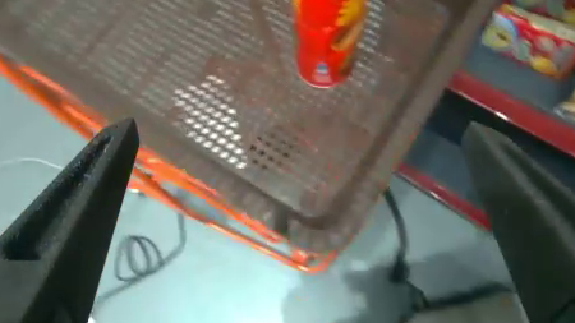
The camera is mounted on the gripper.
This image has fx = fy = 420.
Depth check: is pixel (548, 77) in front of pixel (254, 150) from the camera's point of view?

No

Give an estimate of the distance between pixel (254, 150) and the basket seen at (114, 0). In meters, please. Roughly is fine. Just the number.

0.26

Say whether pixel (444, 15) sits closer to the lens than pixel (290, 227) does.

No

The basket seen at (114, 0) — depth (meters)? Roughly is fine. Just the number.

0.48

depth from camera for pixel (120, 23)
In meters, please. Roughly is fine. Just the number.

0.48

